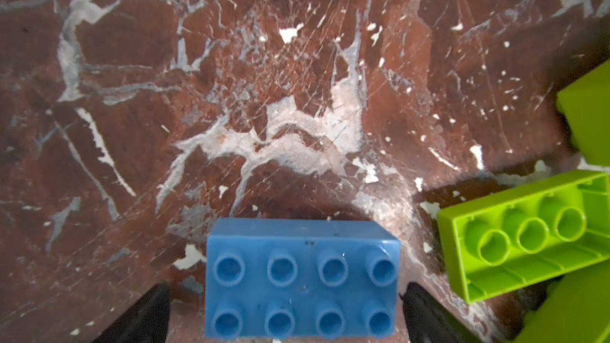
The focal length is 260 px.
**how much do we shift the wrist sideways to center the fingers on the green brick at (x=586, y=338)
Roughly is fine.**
Right: 11 centimeters

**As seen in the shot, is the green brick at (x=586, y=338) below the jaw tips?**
Yes

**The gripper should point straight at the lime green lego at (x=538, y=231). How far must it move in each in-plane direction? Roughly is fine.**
Right: 10 centimeters, then up: 2 centimeters

